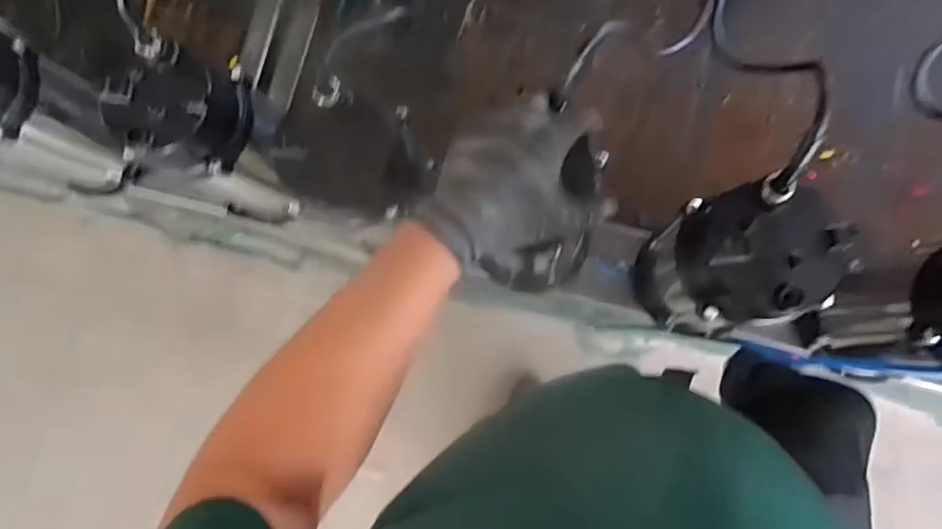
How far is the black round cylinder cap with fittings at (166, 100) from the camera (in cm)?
51.7
